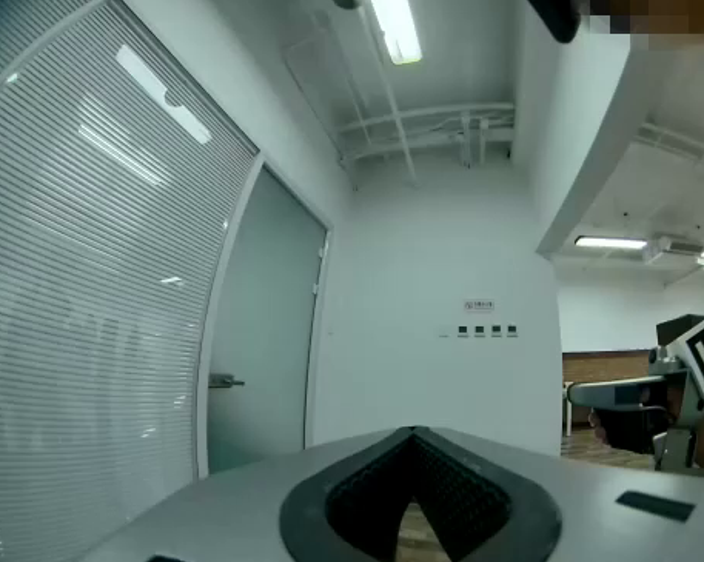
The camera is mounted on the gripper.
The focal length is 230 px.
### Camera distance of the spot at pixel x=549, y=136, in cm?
The depth is 111.5 centimetres.

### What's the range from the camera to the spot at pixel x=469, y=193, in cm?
About 202.4 centimetres.

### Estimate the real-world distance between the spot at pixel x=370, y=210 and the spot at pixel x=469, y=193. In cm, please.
Approximately 99.5 centimetres.

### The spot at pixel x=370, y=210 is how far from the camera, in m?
2.405 metres from the camera.

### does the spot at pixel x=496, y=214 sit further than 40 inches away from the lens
yes

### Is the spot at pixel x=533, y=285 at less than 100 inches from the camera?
yes

